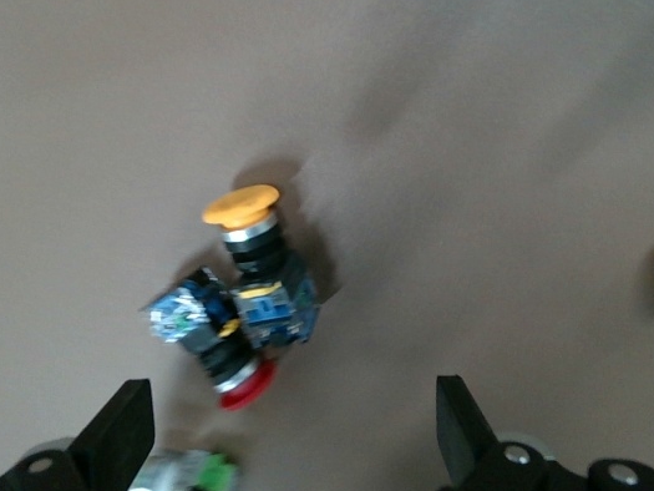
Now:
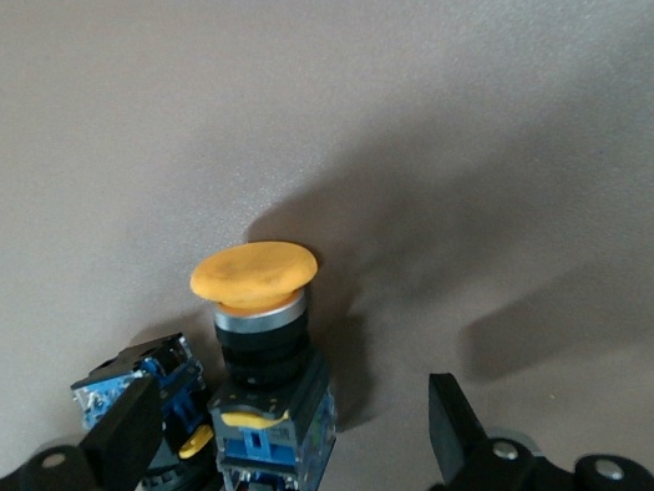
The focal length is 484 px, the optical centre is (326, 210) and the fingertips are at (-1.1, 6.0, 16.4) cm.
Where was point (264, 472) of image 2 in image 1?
[274, 327]
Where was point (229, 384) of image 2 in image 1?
[242, 280]
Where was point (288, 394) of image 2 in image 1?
[278, 274]
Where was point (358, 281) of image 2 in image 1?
[309, 200]
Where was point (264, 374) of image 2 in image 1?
[261, 264]
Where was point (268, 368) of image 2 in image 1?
[262, 259]
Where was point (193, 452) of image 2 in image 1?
[229, 332]
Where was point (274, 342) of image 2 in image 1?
[262, 242]
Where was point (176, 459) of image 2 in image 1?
[219, 339]
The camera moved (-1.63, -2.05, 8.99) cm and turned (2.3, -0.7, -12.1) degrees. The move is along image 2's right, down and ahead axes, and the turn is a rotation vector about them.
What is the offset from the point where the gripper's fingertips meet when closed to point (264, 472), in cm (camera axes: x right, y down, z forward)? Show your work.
Same point in image 1: (274, 327)
Lens distortion: small
Without the rotation = (274, 327) rotated by (-2.3, 0.7, 12.1) degrees = (254, 334)
Shift in y = 334 - 472 = -138 px
Pixels from centre = 334 - 210 = 124 px
Depth = (focal length * move down - pixels from centre * move ahead) / shift = (484 * (-2.05) - 124 * 8.99) / (-138) = (-992.2 - 1114.76) / (-138) = -2106.96 / (-138) = 15.3 cm
Right of the camera = (x - centre x) * depth / focal length = (264 - 326) * 15.3 / 484 = -2.0 cm
Down from the camera = (y - centre y) * depth / focal length = (472 - 210) * 15.3 / 484 = 8.3 cm
From the fingertips = (right, down, depth) - fingertips = (-2.0, 8.3, 15.3) - (-1.1, 6.0, 16.4) = (-0.9, 2.3, -1.1) cm
Between the fingers? no
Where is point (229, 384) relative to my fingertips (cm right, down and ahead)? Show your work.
Same point in image 1: (242, 280)
Lens distortion: small
Without the rotation = (242, 280) rotated by (-2.3, 0.7, 12.1) degrees = (233, 281)
Shift in y = 281 - 384 = -103 px
Pixels from centre = 281 - 210 = 71 px
Depth = (focal length * move down - pixels from centre * move ahead) / shift = (484 * (-2.05) - 71 * 8.99) / (-103) = (-992.2 - 638.29) / (-103) = -1630.49 / (-103) = 15.8 cm
Right of the camera = (x - centre x) * depth / focal length = (229 - 326) * 15.8 / 484 = -3.2 cm
Down from the camera = (y - centre y) * depth / focal length = (384 - 210) * 15.8 / 484 = 5.7 cm
From the fingertips = (right, down, depth) - fingertips = (-3.2, 5.7, 15.8) - (-1.1, 6.0, 16.4) = (-2.1, -0.3, -0.6) cm
Between the fingers? maybe
